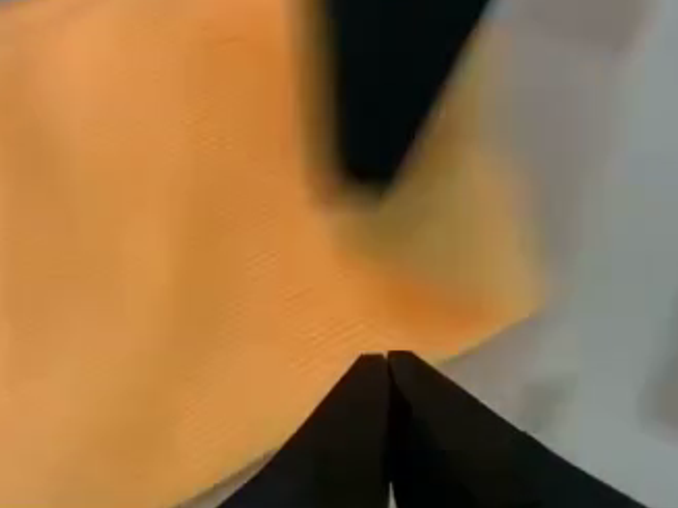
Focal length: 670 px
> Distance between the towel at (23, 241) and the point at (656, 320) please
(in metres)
0.166 m.
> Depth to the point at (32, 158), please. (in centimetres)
18.2 cm.
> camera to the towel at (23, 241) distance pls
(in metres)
0.174 m.
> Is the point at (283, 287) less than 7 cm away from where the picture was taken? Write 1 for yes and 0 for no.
0
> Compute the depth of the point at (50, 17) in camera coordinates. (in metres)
0.198 m.
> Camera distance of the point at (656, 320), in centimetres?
17.4 cm.
